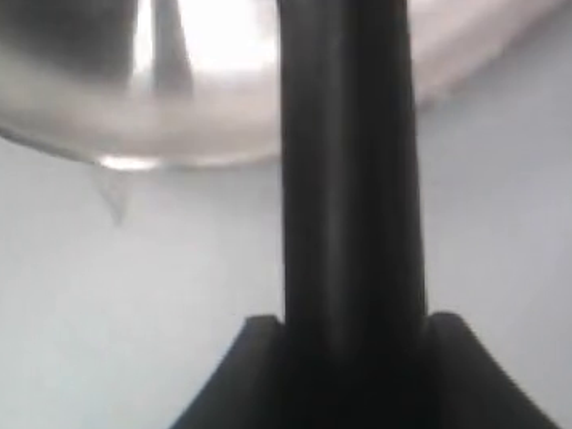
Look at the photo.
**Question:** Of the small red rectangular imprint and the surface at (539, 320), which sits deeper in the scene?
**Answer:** No small red rectangular imprint in view.

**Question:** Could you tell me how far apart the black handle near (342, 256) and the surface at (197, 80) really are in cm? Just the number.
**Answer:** 10.2

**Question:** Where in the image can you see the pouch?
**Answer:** Can't see any pouch.

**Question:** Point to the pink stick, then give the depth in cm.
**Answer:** Not in frame.

